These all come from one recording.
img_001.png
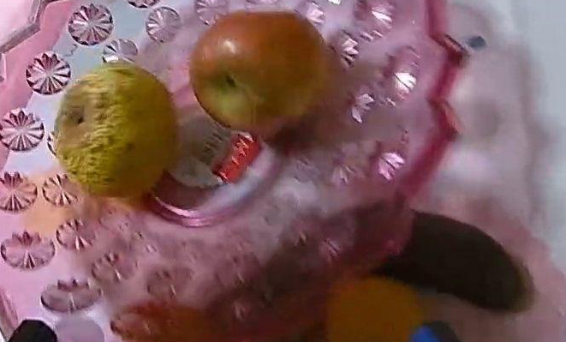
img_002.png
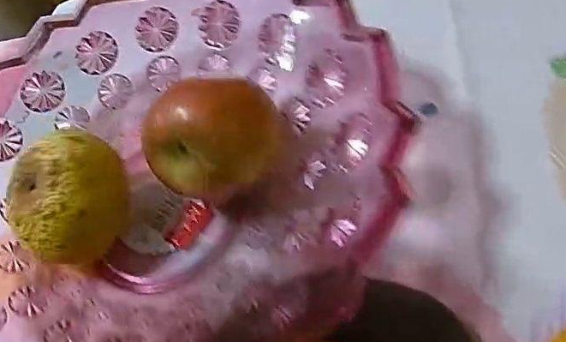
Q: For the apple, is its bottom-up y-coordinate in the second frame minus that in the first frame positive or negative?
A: negative
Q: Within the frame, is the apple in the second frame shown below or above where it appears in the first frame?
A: below
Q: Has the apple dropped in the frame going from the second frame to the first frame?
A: no
